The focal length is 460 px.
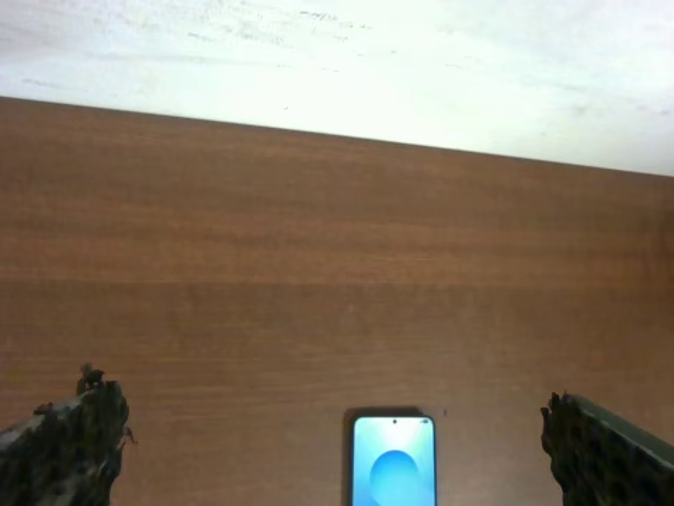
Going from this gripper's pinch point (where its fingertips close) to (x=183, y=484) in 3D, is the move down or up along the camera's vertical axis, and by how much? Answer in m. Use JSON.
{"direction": "down", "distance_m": 0.137}

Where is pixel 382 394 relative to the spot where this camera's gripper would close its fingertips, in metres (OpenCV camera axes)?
(0.039, 0.090, 0.305)

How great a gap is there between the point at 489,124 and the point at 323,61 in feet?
0.625

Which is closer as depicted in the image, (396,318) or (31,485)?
(31,485)

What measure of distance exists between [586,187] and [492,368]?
0.865ft

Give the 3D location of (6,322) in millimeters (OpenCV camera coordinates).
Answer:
(-241, 51, 333)

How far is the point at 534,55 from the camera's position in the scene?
35.2 cm

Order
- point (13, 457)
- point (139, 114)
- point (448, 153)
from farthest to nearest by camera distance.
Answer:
point (448, 153) → point (139, 114) → point (13, 457)

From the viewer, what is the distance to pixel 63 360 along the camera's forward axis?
13.26 inches

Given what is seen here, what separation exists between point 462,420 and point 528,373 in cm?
9.0

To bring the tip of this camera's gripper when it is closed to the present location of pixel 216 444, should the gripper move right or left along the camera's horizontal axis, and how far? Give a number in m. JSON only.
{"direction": "left", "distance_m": 0.093}

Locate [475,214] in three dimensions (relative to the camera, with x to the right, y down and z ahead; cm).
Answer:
(14.7, -4.1, 48.2)

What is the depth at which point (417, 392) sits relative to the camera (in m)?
0.410

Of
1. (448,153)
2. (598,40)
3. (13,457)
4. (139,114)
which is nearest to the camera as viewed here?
(13,457)

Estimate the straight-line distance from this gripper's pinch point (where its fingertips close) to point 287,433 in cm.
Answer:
29.8

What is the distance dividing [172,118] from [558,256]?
0.422 meters

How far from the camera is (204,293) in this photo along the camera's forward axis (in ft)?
1.245

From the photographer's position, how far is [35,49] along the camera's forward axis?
0.324m

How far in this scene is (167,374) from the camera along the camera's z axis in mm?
354

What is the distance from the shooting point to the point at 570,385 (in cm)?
45.9

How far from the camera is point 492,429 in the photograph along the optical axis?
1.380 feet

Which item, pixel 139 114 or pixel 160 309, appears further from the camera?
pixel 139 114

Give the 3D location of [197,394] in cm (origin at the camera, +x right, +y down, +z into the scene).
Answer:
(-10.9, 11.0, 35.7)

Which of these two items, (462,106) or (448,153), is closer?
(462,106)

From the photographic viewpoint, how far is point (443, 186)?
0.480 m

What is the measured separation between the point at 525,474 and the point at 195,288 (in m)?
0.344

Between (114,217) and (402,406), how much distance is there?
0.293 m
